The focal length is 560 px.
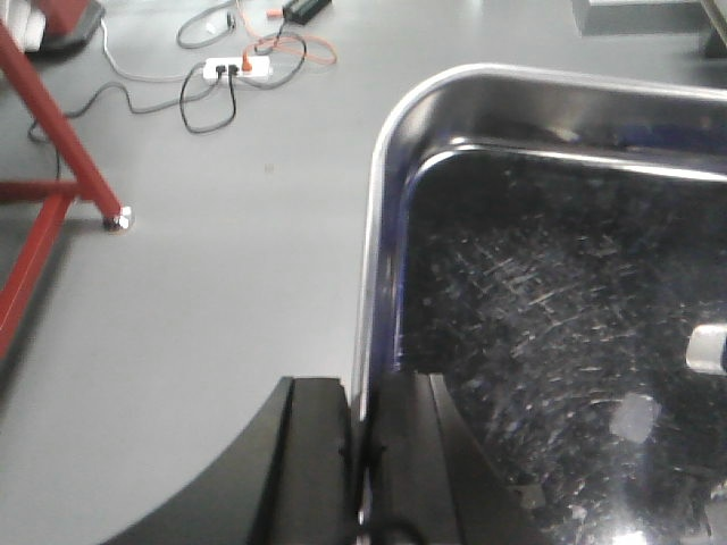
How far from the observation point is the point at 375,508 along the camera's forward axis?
84 millimetres

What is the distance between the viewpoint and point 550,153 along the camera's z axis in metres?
0.243

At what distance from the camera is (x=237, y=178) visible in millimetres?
1584

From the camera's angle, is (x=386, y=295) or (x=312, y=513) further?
(x=386, y=295)

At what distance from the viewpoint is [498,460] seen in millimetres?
186

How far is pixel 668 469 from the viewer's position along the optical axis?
191 mm

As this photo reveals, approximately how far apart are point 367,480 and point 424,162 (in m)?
0.166

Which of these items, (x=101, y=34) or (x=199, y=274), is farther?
(x=101, y=34)

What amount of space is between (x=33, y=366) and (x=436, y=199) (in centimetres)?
129.0

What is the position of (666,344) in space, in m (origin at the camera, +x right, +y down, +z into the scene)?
(0.118, 0.036, 0.212)

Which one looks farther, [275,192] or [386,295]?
[275,192]

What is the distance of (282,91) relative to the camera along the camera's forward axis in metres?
1.841

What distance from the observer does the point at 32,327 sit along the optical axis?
4.456 feet

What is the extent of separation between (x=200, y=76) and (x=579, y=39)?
1372 millimetres

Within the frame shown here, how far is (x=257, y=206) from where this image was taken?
60.20 inches

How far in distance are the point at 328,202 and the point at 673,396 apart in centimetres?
140.8

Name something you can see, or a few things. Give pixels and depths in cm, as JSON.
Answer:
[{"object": "grey floor", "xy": [228, 295], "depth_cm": 132.2}, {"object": "silver tray", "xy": [545, 342], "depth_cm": 20.8}]

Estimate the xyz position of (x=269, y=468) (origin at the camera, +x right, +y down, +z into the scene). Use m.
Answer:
(-0.011, 0.032, 0.080)
